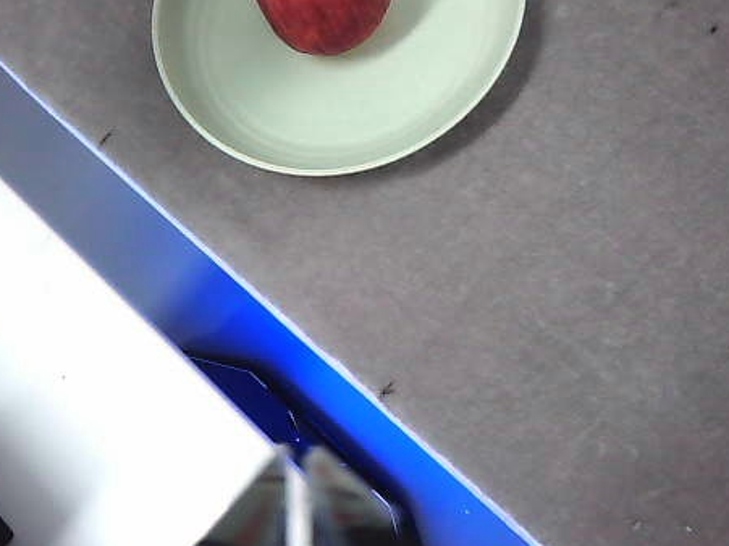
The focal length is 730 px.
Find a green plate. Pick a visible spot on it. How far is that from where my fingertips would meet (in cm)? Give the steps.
Where the fingertips would meet: pixel (298, 470), depth ≈ 13.4 cm
Green plate: pixel (288, 110), depth ≈ 40.5 cm
Ahead = object depth − fingertip depth = 40.5 − 13.4 = 27.1 cm
Right of the fingertips ≈ -0.6 cm
Down from the fingertips ≈ -14.8 cm
Straight-line distance = √(ahead² + right² + down²) = √(27.1² + (-0.6)² + (-14.8)²) = 30.9 cm
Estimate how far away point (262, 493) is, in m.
0.112
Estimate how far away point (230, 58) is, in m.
0.423
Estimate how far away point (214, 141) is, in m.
0.391
